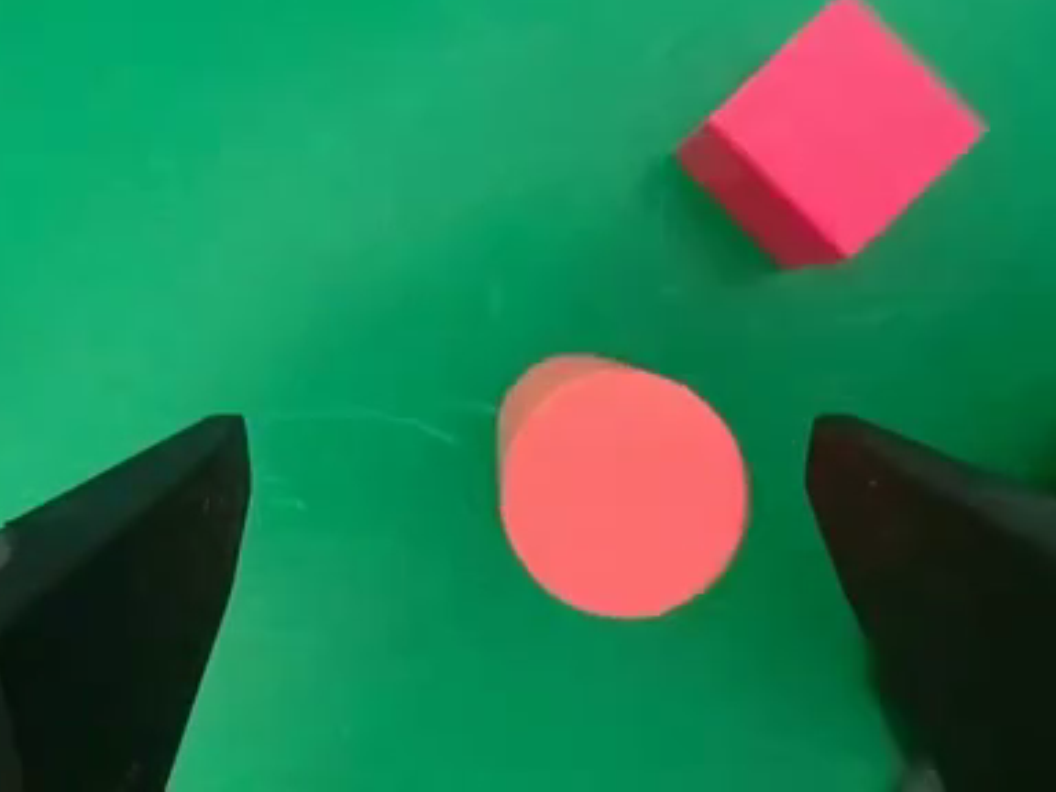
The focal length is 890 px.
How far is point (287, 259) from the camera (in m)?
0.180
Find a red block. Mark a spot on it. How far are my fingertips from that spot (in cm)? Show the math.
Where the fingertips would meet: at (529, 461), depth: about 11.0 cm
Red block: at (845, 127), depth: about 13.8 cm
Ahead = object depth - fingertip depth = 13.8 - 11.0 = 2.8 cm
Right of the fingertips: about 5.2 cm
Down from the fingertips: about -4.7 cm
Total distance = sqrt(ahead^2 + right^2 + down^2) = sqrt(2.8^2 + 5.2^2 + (-4.7)^2) = 7.5 cm
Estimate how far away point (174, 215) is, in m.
0.180
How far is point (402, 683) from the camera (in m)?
0.177
